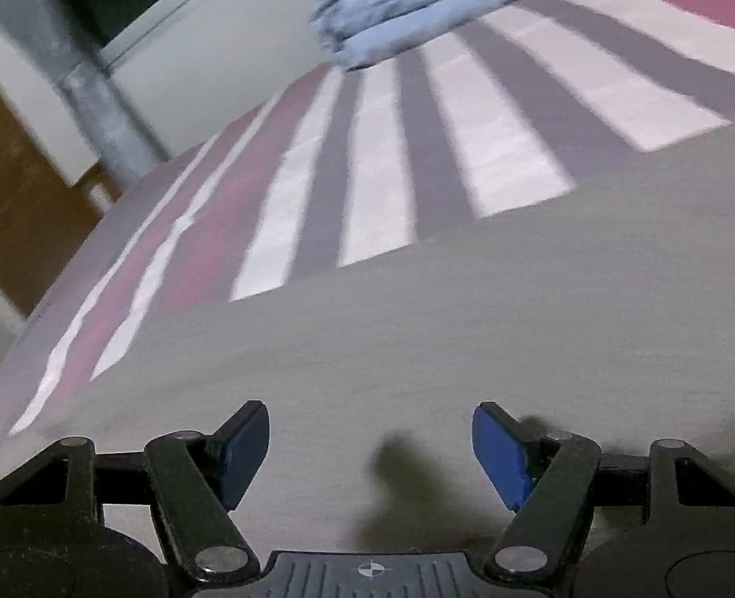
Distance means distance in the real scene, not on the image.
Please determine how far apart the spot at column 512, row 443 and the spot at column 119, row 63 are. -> roughly 204 centimetres
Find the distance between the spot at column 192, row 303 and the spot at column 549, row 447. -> roughly 40 centimetres
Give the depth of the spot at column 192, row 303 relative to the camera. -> roughly 45 centimetres
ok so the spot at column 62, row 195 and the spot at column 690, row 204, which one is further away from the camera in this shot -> the spot at column 62, row 195
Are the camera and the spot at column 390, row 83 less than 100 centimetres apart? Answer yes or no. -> yes
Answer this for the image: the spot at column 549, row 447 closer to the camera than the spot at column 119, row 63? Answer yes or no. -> yes
